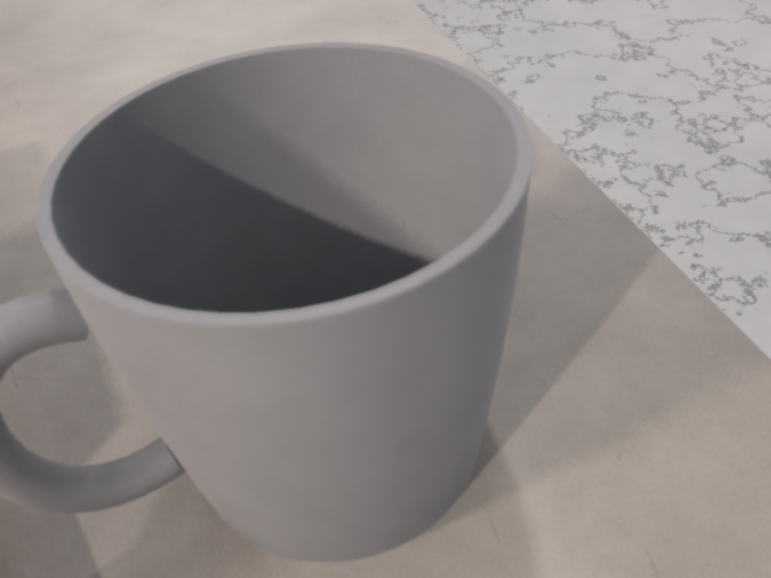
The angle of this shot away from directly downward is 47 degrees.
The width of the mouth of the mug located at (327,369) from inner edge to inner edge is 3.3 inches.
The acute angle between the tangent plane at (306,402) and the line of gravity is 4 degrees.
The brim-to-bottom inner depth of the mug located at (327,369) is 3.3 inches.
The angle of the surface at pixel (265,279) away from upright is 7 degrees.
